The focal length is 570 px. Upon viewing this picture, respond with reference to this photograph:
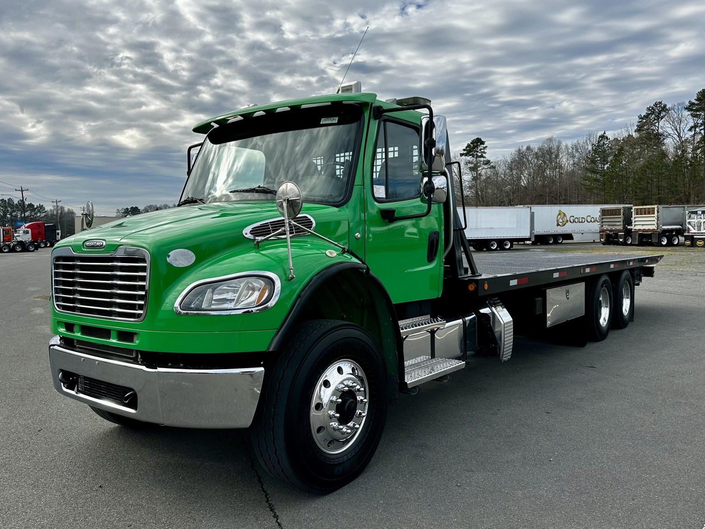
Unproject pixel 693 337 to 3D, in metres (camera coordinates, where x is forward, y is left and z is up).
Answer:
(8.21, -4.96, -1.06)

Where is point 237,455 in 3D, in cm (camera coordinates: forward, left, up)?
(404, 81, -135)

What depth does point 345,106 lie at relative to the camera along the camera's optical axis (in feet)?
13.7

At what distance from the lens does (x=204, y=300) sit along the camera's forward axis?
3046mm

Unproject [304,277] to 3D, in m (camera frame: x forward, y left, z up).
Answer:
(3.26, 0.27, -0.07)

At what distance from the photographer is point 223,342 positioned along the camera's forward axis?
3021 millimetres

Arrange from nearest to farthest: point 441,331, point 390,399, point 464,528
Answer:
1. point 464,528
2. point 390,399
3. point 441,331

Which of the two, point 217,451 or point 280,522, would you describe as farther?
point 217,451

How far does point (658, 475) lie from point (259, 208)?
3075 mm

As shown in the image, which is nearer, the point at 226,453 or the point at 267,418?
the point at 267,418

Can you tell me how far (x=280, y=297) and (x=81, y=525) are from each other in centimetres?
160

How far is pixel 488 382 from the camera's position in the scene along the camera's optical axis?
604 centimetres

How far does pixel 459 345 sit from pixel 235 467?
2.22m

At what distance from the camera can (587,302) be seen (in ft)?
25.7

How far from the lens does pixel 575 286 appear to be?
7385 millimetres

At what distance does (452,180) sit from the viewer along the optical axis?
5.36 metres

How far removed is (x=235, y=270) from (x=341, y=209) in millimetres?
1099

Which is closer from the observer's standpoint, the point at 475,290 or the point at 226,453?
the point at 226,453

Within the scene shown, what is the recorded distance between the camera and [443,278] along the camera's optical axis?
5072mm

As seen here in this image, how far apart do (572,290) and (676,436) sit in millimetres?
3142

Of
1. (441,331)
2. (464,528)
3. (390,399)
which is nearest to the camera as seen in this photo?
(464,528)

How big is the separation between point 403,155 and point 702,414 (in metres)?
3.37

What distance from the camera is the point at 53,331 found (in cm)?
386
